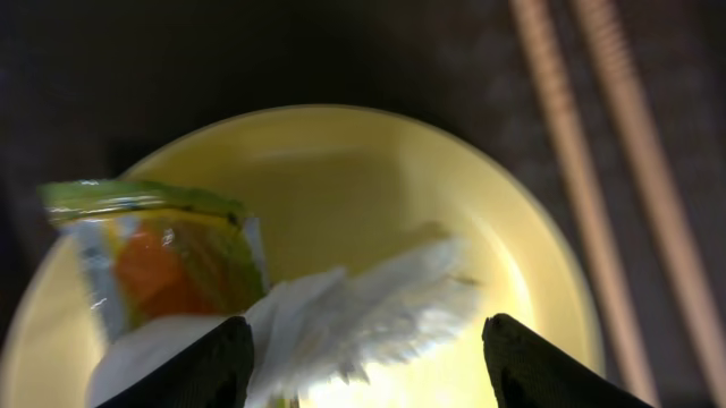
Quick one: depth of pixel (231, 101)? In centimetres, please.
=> 12.6 centimetres
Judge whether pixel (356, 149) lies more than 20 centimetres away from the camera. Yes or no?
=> no
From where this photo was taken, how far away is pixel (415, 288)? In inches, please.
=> 5.2 inches
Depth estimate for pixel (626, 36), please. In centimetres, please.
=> 14.4 centimetres
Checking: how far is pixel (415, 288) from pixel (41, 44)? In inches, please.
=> 5.8 inches
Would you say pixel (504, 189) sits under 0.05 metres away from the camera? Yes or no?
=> no
